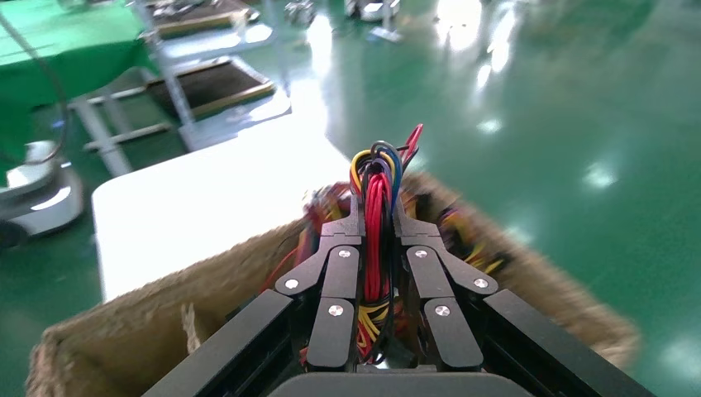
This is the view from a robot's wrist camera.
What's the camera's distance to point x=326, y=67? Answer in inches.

120 in

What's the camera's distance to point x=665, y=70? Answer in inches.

102 in

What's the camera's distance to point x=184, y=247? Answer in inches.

28 in

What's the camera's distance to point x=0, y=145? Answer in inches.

47 in

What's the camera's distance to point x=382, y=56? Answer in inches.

123 in

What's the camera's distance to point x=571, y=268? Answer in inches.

56 in

